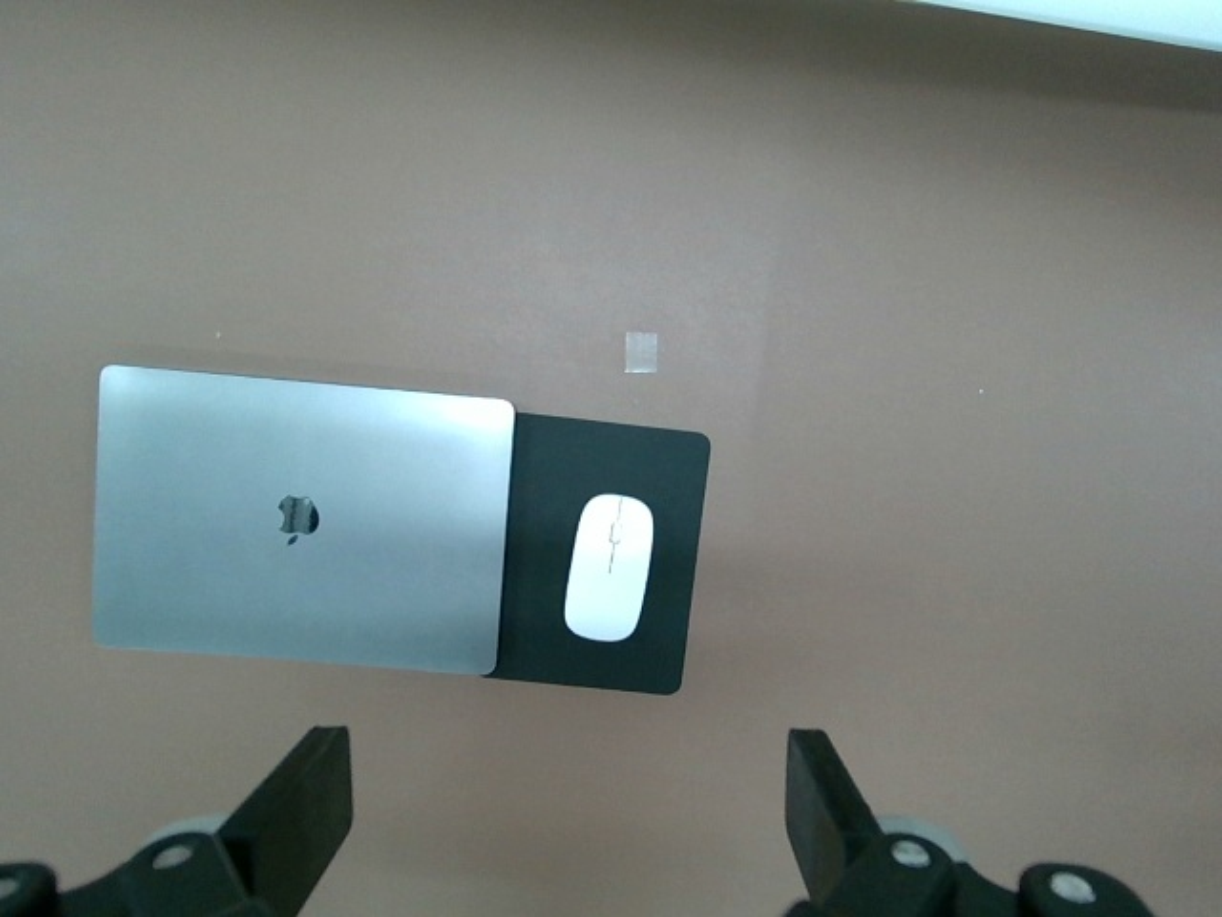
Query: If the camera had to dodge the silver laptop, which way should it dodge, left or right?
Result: right
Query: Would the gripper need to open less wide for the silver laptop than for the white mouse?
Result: no
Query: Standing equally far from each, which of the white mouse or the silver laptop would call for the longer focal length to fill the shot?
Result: the white mouse
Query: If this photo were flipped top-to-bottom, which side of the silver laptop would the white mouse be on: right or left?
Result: right
